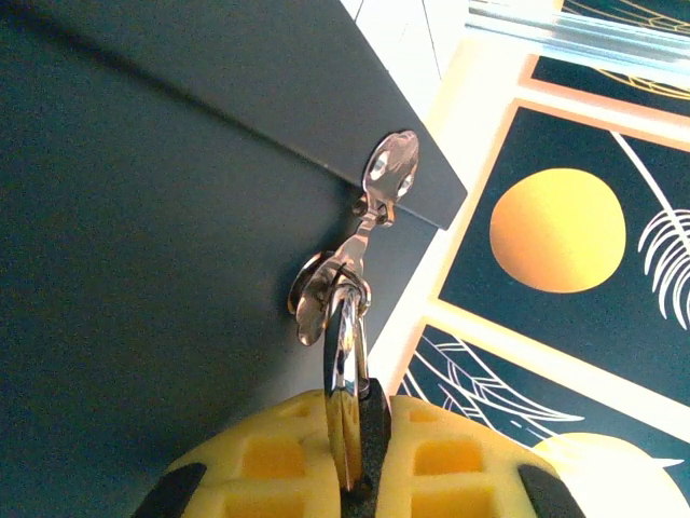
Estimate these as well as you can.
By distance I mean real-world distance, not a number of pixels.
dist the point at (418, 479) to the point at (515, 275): 60.4 cm
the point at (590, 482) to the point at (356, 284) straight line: 66.2 cm
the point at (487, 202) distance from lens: 63.0 cm
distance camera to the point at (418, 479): 6.0 cm
